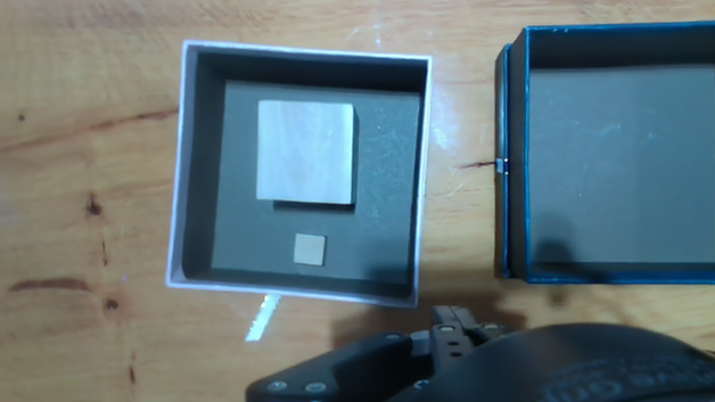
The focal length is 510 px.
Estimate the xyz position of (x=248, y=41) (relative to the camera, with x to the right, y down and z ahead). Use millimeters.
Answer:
(-79, -116, 377)

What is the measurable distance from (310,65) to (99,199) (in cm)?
19.2

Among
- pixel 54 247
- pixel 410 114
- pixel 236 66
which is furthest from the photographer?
pixel 54 247

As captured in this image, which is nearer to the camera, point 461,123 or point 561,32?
point 561,32

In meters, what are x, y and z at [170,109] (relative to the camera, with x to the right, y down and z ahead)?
(-0.138, -0.067, 0.381)

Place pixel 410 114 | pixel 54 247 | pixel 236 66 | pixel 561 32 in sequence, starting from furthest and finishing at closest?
pixel 54 247 → pixel 410 114 → pixel 236 66 → pixel 561 32

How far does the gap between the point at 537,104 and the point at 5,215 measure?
0.400 m

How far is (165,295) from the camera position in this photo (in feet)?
1.261

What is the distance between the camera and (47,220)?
1.275ft

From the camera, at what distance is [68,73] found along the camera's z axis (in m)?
0.385

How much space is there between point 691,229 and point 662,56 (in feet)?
0.392

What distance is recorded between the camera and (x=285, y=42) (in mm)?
375

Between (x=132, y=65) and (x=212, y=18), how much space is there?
68mm

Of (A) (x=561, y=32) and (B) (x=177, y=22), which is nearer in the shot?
(A) (x=561, y=32)

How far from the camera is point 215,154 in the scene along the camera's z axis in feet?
1.185

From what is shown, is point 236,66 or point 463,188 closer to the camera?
point 236,66

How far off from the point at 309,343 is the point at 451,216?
0.139 meters

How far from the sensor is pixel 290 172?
1.012 ft

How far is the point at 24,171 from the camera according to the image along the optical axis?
389mm

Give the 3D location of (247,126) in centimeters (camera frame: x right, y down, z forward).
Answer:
(-7.9, -5.3, 37.1)

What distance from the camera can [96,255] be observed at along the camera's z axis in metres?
0.387

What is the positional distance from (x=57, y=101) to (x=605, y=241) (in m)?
0.409

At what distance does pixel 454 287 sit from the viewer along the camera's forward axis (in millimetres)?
372
